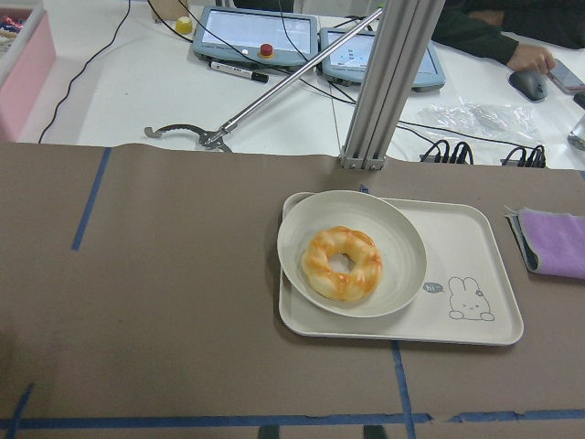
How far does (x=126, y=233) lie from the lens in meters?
0.56

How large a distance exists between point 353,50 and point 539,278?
712mm

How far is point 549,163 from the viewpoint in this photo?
0.92m

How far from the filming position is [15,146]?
0.64m

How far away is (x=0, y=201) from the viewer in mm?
574

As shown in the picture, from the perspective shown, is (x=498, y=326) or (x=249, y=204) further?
(x=249, y=204)

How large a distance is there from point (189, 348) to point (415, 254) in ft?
1.02

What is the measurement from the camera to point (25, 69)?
2.642ft

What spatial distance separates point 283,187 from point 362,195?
0.390ft

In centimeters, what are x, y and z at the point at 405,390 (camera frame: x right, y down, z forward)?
(12.6, 18.9, 47.5)

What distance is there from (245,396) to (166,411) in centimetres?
8.1

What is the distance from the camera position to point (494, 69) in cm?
113.4

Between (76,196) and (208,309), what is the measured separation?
0.853 ft

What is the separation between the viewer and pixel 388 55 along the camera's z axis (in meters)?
0.53

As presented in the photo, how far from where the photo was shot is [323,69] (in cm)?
100.2

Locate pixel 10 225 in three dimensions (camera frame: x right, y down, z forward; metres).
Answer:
(-0.368, 0.005, 0.552)

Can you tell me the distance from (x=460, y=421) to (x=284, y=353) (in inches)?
8.03

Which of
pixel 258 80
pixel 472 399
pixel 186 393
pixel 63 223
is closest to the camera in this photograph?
pixel 186 393

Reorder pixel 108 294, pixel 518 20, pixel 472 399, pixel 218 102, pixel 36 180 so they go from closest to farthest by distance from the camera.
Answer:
pixel 472 399 < pixel 108 294 < pixel 36 180 < pixel 218 102 < pixel 518 20

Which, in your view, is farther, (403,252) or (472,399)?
(403,252)

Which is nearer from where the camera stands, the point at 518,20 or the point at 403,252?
the point at 403,252

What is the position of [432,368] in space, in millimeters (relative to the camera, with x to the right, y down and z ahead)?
(163, 170, 495)

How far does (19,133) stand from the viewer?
792 millimetres
